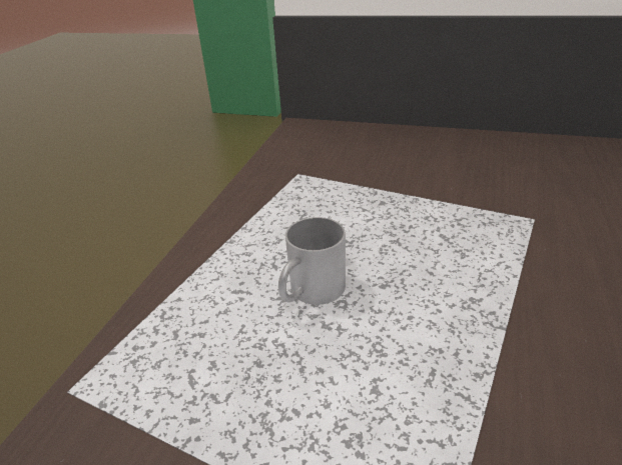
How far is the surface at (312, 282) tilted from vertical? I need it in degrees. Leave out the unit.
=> 1
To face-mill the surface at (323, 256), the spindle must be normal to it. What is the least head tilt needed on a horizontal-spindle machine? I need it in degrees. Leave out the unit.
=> 0
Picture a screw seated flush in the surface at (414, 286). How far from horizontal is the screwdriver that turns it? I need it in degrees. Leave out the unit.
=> 90
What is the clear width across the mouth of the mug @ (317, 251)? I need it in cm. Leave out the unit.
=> 7
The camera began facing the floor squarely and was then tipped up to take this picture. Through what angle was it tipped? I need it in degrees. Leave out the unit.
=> 55
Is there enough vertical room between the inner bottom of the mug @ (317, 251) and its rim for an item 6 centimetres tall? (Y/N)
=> Y
